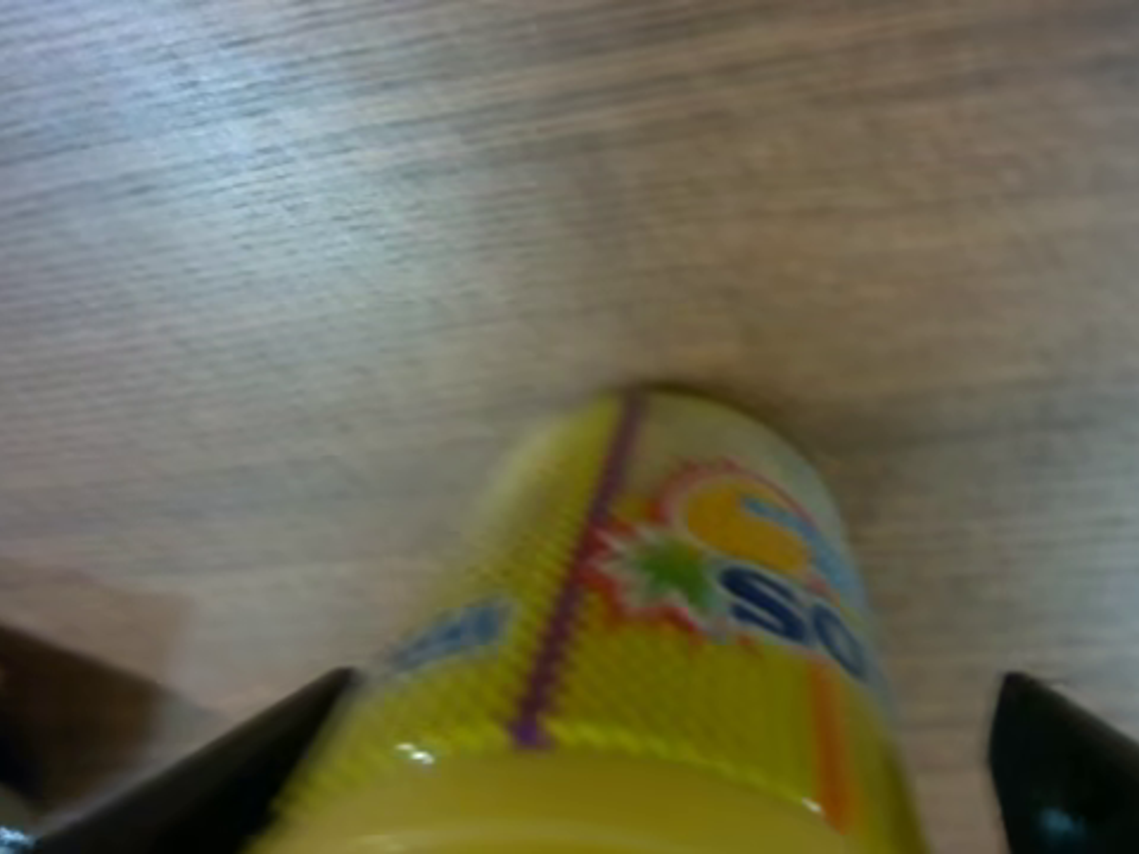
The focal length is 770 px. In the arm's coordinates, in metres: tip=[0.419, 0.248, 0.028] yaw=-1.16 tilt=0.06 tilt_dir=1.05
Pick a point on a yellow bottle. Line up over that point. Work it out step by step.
Yellow bottle: at (622, 703)
Going straight down, the gripper lands at: (689, 555)
Gap right in the image ≈ -0.003 m
Gap up in the image ≈ 0.026 m (measured in the arm's xy plane; from this camera angle, the point appears below the landing spot)
Image right, in the arm's axes = (cos(yaw), sin(yaw)) = (cos(-1.16), sin(-1.16)) = (0.399, -0.917)
Image up, in the arm's axes = (-sin(yaw), cos(yaw)) = (0.917, 0.399)
Move = gap right * image right + gap up * image up = -0.003 * (0.399, -0.917) + 0.026 * (0.917, 0.399) = (0.023, 0.013) m
Target = tip + move = (0.419, 0.248) + (0.023, 0.013) = (0.442, 0.261) m
Length of the move = sqrt(0.023^2 + 0.013^2) = 0.026 m
Already lined up (within 0.02 m)? 0.026 >= 0.02, so no
